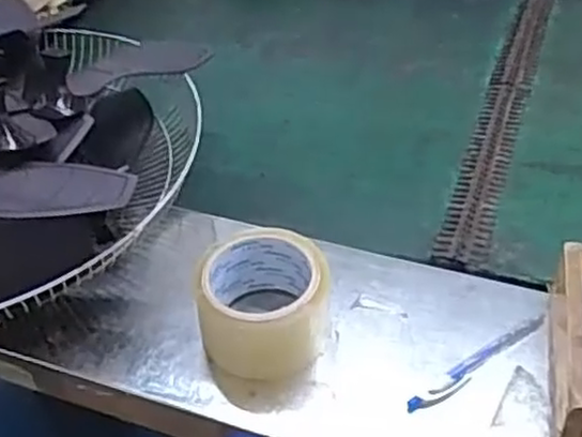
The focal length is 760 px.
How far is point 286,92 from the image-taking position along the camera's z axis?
919mm

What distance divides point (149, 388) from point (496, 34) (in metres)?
0.636

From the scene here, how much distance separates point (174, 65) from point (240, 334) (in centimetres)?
30.1

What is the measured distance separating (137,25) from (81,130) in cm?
44.8

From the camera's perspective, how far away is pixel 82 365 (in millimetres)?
590

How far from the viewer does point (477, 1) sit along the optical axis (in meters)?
1.032

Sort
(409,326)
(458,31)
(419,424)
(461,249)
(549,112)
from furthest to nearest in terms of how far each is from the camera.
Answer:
(458,31)
(549,112)
(461,249)
(409,326)
(419,424)

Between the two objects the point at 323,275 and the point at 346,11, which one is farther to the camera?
the point at 346,11

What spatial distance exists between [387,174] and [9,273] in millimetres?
398

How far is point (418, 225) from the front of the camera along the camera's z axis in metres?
0.720

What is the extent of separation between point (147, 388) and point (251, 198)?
25.3 cm

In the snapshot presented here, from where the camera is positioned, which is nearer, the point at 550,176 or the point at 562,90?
the point at 550,176

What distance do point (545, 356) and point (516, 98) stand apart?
365mm

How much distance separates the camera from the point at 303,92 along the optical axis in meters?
0.916

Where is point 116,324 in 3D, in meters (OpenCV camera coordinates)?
(-0.145, 0.087, 0.627)

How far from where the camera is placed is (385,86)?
90.8 cm

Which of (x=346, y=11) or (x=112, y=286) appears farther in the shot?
(x=346, y=11)

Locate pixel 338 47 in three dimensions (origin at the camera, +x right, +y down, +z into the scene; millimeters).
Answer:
(62, -221, 995)

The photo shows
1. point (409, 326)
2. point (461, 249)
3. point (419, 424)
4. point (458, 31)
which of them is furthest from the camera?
point (458, 31)

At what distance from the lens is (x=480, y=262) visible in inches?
26.60

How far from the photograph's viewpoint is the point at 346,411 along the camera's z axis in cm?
54.7

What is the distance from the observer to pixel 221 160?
0.822 meters

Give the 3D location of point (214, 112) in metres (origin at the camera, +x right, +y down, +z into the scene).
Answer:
(-0.089, -0.122, 0.885)
